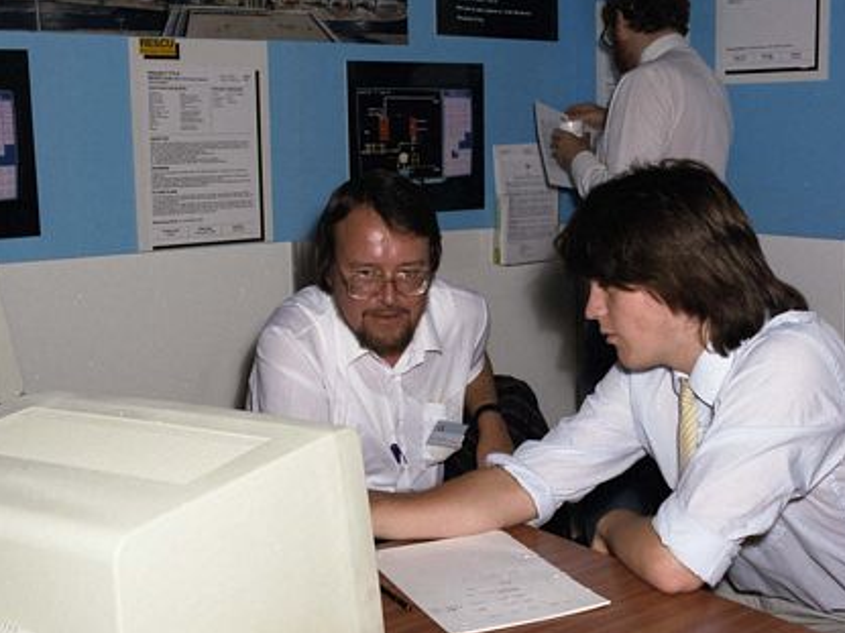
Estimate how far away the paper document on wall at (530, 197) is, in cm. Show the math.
Endpoints: (527, 143), (529, 265)
True size ≈ 37.1 cm
Size in the image = √((529 − 527)² + (265 − 143)²) = 122 px
Focal length ≈ 1200 px
Distance from the camera = focal length × true size ÷ size in the image = 1200 × 37.1 ÷ 122 = 364.9 cm
